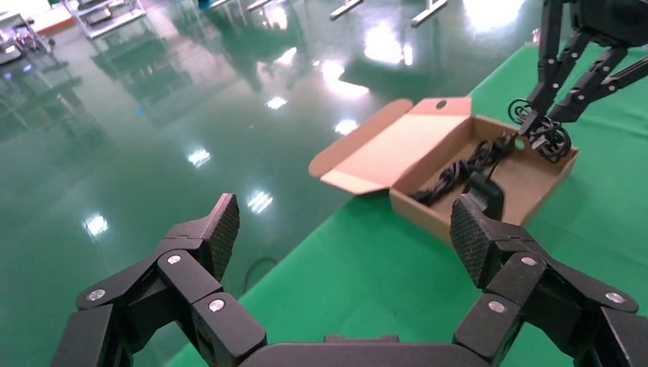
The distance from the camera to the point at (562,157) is 0.5 metres.
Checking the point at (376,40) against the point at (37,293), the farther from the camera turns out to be the point at (376,40).
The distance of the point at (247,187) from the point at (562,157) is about 1.6 metres.
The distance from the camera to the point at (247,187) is 1.8 metres.
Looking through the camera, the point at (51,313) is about 1.4 metres away.
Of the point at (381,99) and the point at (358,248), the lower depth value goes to the point at (358,248).
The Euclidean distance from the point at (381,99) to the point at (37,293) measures 2.2 metres.
